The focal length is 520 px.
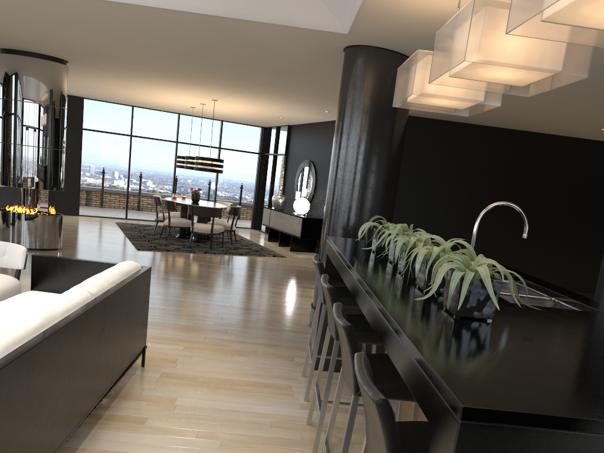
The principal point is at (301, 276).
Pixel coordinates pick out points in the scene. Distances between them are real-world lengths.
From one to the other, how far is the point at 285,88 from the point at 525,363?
271 inches

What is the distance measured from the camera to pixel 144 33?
5.27 m

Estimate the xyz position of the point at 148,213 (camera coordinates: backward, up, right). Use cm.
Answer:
(-1317, 160, -389)

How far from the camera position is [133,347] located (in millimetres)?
3428

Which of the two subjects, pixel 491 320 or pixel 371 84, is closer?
pixel 491 320

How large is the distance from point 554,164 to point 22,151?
8345 mm

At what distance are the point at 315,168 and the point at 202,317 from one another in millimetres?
6648

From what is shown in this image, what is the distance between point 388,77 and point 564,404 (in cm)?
429

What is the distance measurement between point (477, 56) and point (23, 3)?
443 cm

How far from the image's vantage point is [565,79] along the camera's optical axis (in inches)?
94.1

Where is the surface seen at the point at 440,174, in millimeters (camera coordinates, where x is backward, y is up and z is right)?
(-8807, 1717, 2340)

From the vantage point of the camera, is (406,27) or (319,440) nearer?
(319,440)

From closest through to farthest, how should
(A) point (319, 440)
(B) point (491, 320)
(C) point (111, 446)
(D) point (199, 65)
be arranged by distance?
1. (B) point (491, 320)
2. (C) point (111, 446)
3. (A) point (319, 440)
4. (D) point (199, 65)

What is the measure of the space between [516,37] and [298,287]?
17.5 feet

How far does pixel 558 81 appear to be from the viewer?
2457mm

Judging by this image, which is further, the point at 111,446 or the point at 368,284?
the point at 111,446

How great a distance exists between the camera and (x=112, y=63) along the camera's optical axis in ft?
23.6

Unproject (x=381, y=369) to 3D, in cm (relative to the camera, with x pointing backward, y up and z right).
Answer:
(-220, -39, 34)

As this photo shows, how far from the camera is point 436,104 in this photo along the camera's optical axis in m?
3.48

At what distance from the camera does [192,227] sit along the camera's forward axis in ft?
31.3

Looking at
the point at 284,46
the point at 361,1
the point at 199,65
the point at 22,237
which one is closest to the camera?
the point at 361,1

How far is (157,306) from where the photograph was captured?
5456 mm

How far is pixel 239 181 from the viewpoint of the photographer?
1392 centimetres
